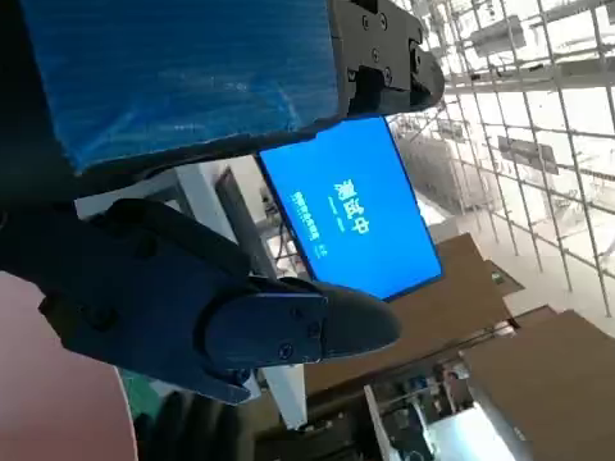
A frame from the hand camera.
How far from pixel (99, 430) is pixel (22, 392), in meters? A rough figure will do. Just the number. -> 0.05
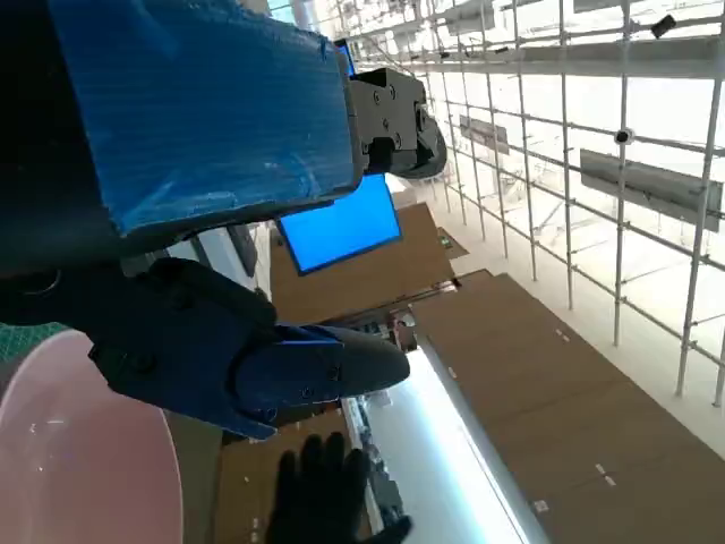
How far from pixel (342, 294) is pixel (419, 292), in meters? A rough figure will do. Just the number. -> 0.66
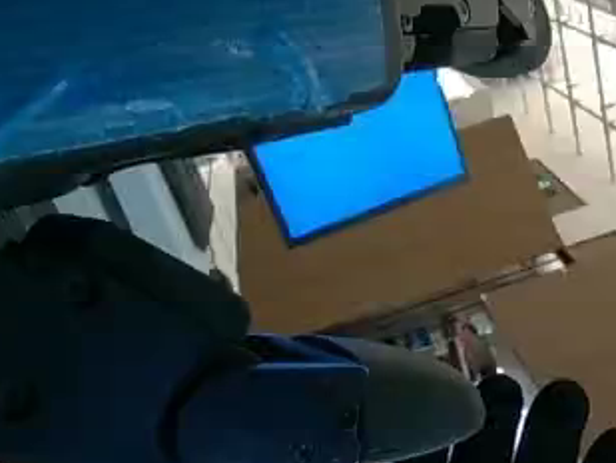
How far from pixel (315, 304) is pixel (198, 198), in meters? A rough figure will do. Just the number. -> 2.49
